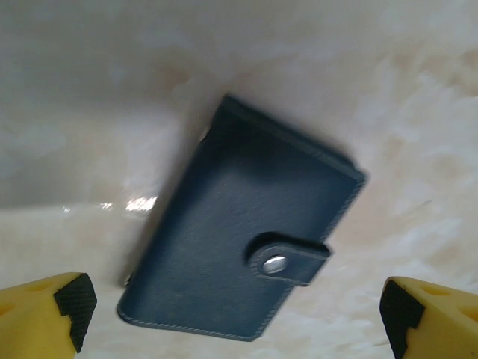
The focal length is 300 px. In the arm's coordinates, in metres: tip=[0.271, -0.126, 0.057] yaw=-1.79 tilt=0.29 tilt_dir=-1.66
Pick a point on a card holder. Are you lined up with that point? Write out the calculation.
Card holder: at (243, 255)
Going straight down, the gripper lands at: (216, 237)
Gap right in the image ≈ 0.012 m
Gap up in the image ≈ -0.011 m
Image right, in the arm's axes = (cos(yaw), sin(yaw)) = (cos(-1.79), sin(-1.79)) = (-0.217, -0.976)
Image up, in the arm's axes = (-sin(yaw), cos(yaw)) = (0.976, -0.217)
Move = gap right × image right + gap up × image up = 0.012 × (-0.217, -0.976) + (-0.011) × (0.976, -0.217) = (-0.013, -0.009) m
Goal = tip + move = (0.271, -0.126) + (-0.013, -0.009) = (0.258, -0.135) m
Length of the move = √((-0.013)² + (-0.009)²) = 0.016 m
Lined up (within 0.02 m)? 0.016 < 0.02, so yes
